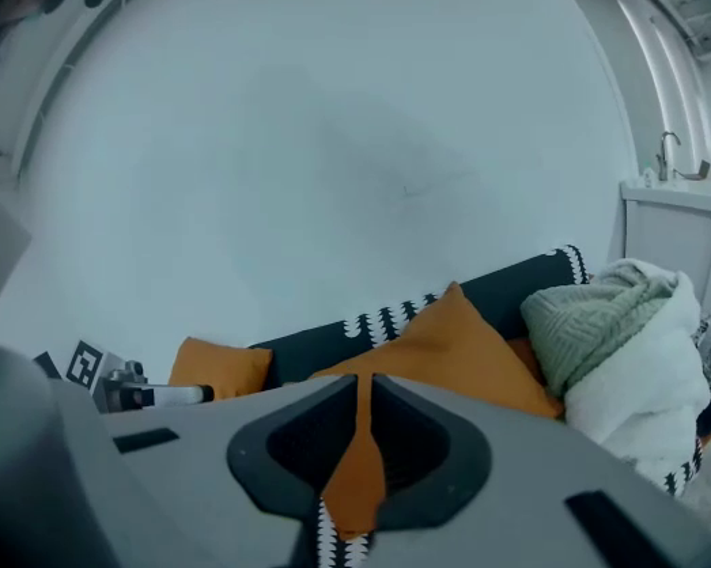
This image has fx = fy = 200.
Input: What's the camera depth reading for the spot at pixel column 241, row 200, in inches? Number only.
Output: 20.2
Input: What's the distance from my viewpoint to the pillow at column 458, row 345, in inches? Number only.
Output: 14.2
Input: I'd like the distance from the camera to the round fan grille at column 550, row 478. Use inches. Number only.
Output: Round fan grille not found
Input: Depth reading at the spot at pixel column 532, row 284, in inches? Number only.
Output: 19.1
